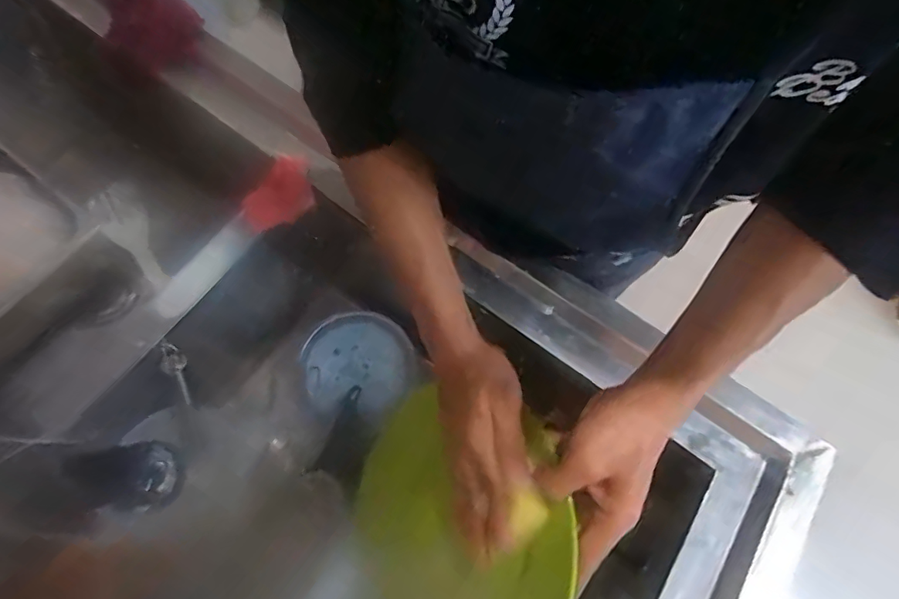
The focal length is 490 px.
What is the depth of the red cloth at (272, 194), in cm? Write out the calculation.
Edges: (304, 161), (250, 229)
Real size ~ 9.7 cm
Size in the image = sqrt((304 - 250)**2 + (229 - 161)**2) = 87 px
Depth = focal length * real size / size in the image = 490 * 9.7 / 87 = 54.6 cm
